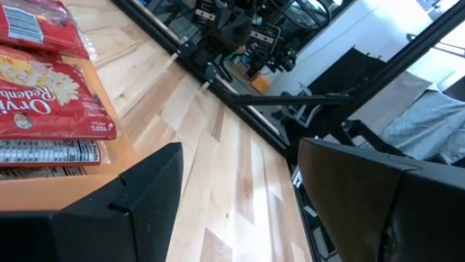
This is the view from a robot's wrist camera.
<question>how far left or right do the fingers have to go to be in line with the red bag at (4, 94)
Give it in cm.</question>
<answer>16.9 centimeters left</answer>
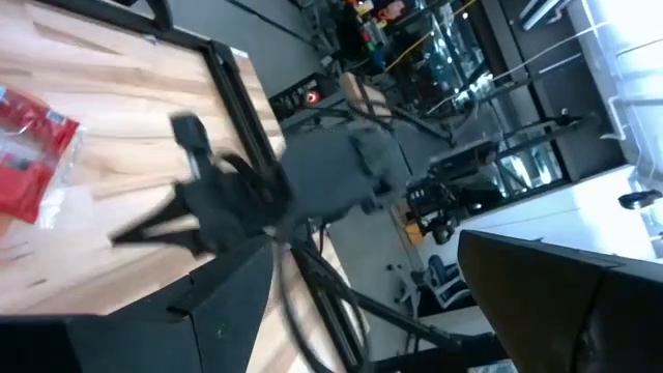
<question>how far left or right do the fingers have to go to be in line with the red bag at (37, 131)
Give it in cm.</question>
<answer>26.1 centimeters left</answer>
